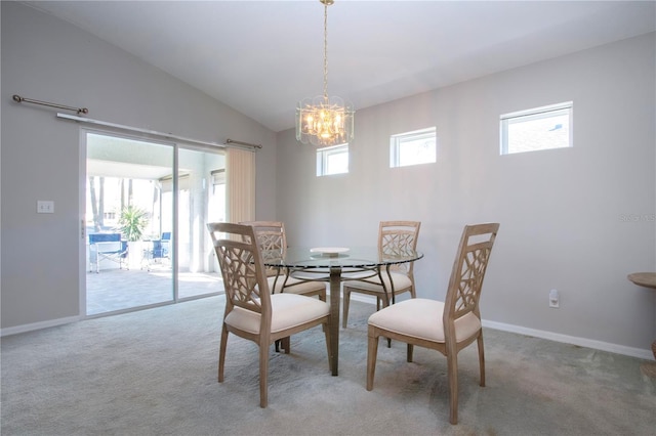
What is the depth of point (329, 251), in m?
2.533
